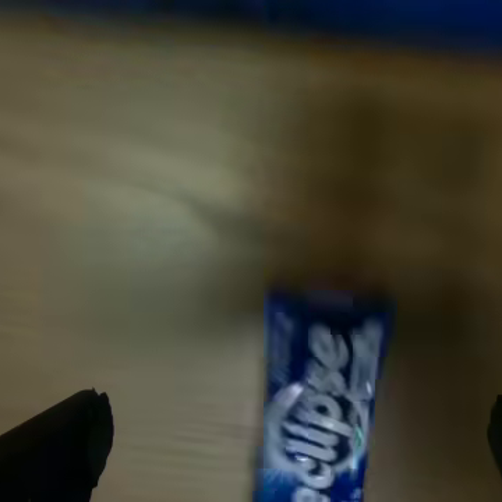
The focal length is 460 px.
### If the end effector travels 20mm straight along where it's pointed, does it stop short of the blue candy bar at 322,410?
Yes.

